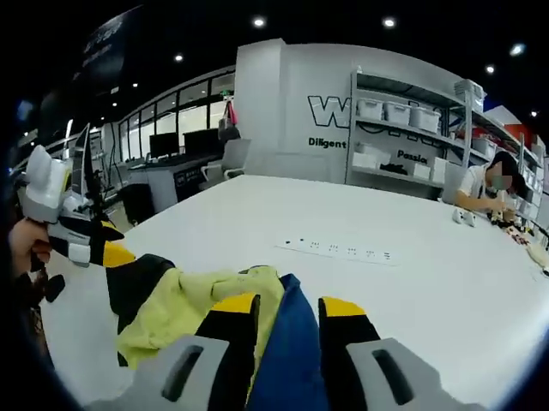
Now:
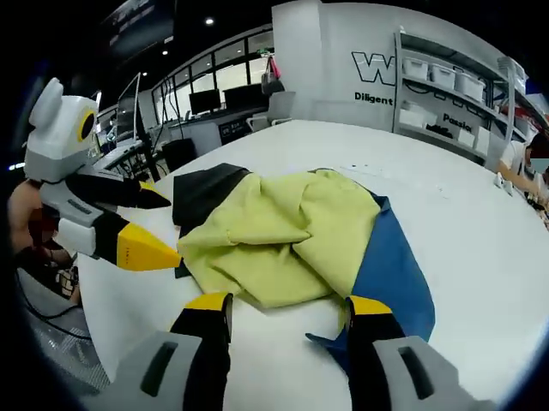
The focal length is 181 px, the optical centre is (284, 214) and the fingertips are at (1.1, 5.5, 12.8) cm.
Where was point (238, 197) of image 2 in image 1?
[161, 294]
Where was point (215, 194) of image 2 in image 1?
[142, 289]
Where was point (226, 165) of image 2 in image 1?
[151, 256]
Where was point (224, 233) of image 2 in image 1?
[147, 338]
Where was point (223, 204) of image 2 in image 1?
[148, 301]
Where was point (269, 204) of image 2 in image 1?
[186, 303]
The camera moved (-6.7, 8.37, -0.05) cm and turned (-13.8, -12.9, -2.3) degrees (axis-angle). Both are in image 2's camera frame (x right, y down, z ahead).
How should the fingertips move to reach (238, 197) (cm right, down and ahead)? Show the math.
Same point in image 1: (161, 294)
Lens distortion: too large to triangulate
Depth ≈ 26.3 cm
Right of the camera ≈ -6.9 cm
Down from the camera ≈ -2.5 cm
Offset = (right, down, depth) - fingertips = (-6.9, -2.5, 26.3) - (1.1, 5.5, 12.8) = (-8.0, -8.0, 13.5) cm
Between the fingers? no
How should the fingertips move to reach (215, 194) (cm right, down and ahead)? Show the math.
Same point in image 1: (142, 289)
Lens distortion: too large to triangulate
Depth ≈ 27.0 cm
Right of the camera ≈ -10.9 cm
Down from the camera ≈ -3.1 cm
Offset = (right, down, depth) - fingertips = (-10.9, -3.1, 27.0) - (1.1, 5.5, 12.8) = (-12.0, -8.6, 14.2) cm
Between the fingers? no
